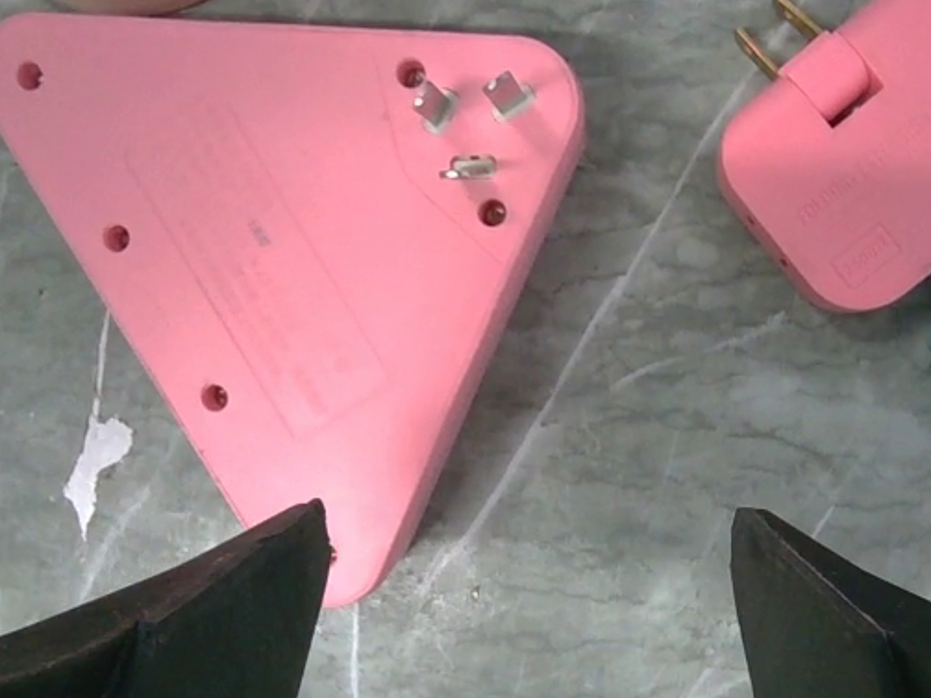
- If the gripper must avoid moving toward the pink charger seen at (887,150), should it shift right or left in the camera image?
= left
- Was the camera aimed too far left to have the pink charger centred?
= yes
